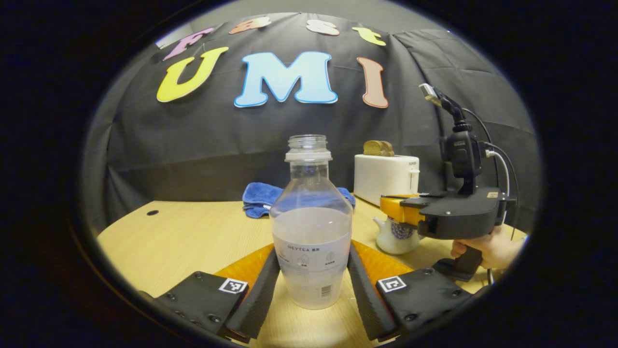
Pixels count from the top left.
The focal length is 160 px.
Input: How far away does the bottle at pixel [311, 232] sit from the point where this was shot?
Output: Looks like 9.2 cm.
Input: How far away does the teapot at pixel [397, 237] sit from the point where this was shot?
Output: Looks like 20.5 cm.
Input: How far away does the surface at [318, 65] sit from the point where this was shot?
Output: Looks like 44.7 cm.
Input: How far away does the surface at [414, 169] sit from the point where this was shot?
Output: Looks like 37.3 cm.
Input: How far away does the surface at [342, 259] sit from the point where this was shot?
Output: Looks like 10.3 cm.
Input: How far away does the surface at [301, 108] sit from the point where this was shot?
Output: Looks like 48.1 cm.
